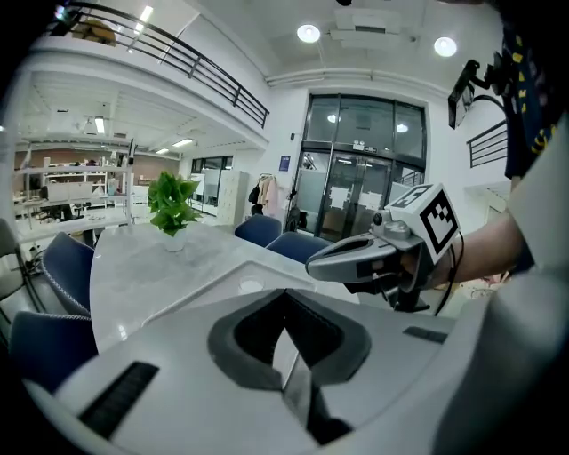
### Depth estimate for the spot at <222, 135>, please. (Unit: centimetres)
Around 339 cm.

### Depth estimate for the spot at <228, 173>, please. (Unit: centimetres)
Around 392 cm.

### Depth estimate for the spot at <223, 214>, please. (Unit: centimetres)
Around 420 cm.

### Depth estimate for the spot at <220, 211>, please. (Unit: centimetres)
Around 425 cm.

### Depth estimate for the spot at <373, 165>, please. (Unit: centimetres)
Around 298 cm.

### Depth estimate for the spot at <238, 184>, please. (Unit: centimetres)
Around 383 cm.

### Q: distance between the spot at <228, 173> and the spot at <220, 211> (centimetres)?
Around 127 cm.

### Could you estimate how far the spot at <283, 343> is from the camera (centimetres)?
Around 22 cm.

